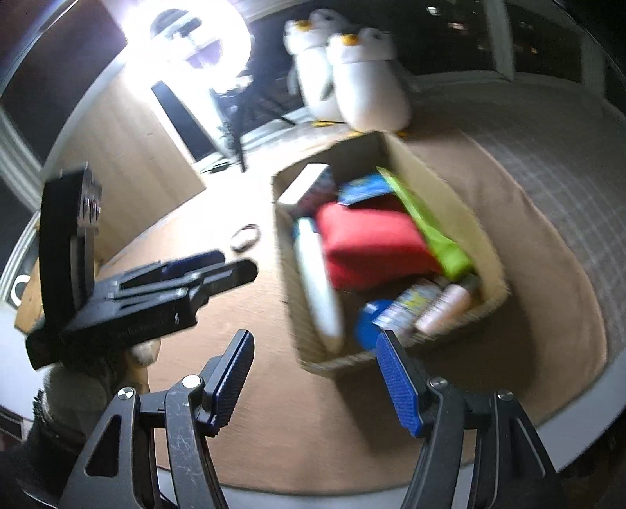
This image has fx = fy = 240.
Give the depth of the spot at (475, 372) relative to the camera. ~157 mm
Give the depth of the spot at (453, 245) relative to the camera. ~185 mm
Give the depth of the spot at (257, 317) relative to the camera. ~274 mm
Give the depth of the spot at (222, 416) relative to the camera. ~66 mm
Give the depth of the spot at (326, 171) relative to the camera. ~277 mm
